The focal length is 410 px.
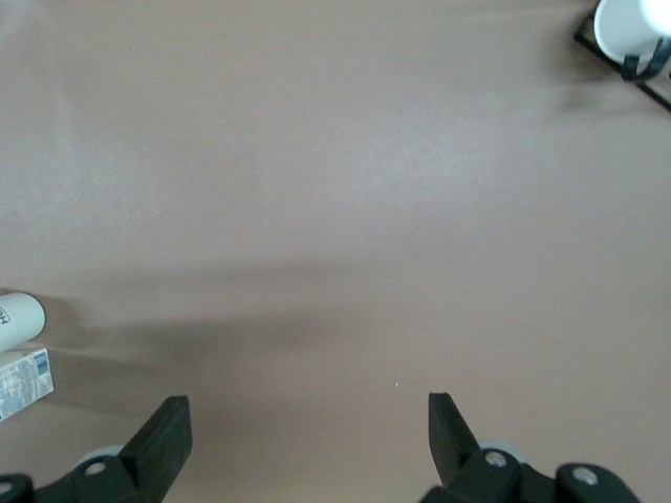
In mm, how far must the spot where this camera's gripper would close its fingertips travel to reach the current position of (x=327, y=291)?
438

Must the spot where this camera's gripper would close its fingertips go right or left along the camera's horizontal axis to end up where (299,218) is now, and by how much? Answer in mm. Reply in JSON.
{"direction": "left", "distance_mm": 46}

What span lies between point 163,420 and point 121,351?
584 millimetres

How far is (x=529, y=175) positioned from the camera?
0.57m

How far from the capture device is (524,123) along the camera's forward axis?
0.56 meters

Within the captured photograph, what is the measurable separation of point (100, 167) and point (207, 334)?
0.30m

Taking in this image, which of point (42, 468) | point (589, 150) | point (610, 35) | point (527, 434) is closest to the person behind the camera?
point (610, 35)

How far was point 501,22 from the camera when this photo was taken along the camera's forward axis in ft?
1.78

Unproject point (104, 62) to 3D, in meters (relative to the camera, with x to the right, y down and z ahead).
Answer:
(-0.336, -0.274, 0.577)

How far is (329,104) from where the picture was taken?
1.866 ft

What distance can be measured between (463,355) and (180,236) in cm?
45.7

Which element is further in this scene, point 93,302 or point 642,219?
point 93,302

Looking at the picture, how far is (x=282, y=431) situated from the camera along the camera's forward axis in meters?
0.63

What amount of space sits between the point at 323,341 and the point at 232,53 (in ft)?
1.42

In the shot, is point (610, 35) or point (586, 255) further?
point (586, 255)

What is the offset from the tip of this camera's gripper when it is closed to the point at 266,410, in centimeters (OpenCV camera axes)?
(-10.0, 18.4, 46.4)

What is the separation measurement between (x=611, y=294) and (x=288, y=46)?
58.0 centimetres

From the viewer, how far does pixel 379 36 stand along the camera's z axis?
0.55 metres

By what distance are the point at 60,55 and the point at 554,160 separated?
0.72 metres

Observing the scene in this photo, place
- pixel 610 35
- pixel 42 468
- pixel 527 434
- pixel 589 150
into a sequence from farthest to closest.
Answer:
pixel 42 468 → pixel 527 434 → pixel 589 150 → pixel 610 35

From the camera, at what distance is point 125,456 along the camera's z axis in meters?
0.11

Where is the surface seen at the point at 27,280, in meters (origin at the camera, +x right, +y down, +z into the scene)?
(-0.481, 0.042, 0.623)

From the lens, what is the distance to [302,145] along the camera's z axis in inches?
22.75

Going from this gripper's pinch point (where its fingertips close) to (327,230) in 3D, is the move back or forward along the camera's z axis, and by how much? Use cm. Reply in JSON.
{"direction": "forward", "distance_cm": 42.7}

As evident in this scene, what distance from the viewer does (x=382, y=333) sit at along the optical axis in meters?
0.60

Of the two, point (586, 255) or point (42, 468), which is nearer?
point (586, 255)

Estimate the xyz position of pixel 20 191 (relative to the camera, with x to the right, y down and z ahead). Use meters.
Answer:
(-0.479, -0.094, 0.606)
